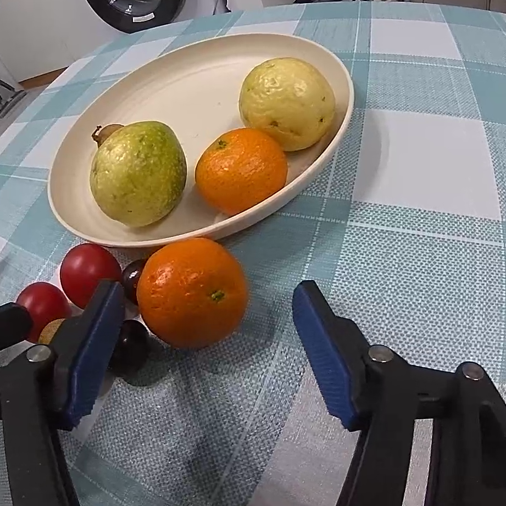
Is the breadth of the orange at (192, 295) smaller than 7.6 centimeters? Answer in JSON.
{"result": true}

